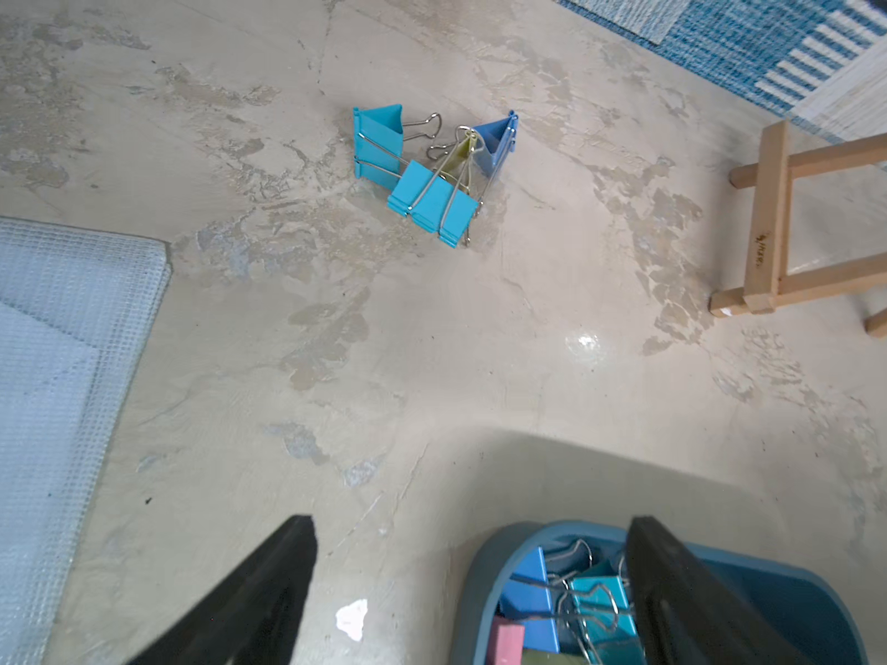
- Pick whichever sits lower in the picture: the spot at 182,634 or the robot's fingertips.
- The spot at 182,634
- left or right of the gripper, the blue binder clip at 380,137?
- Left
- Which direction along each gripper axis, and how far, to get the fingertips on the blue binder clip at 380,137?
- Left by 6.0 centimetres, then up by 7.9 centimetres, then forward by 19.4 centimetres
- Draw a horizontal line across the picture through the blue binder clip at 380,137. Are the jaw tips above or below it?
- Below
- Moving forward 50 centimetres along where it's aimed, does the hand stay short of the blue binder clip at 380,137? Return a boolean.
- False
